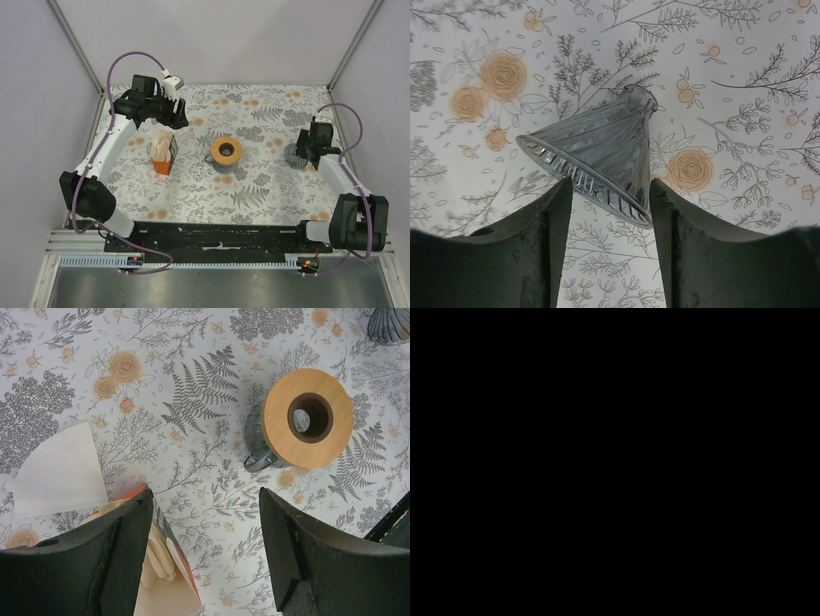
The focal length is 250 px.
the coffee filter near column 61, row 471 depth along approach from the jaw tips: 5.2 inches
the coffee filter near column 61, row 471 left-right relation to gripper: left
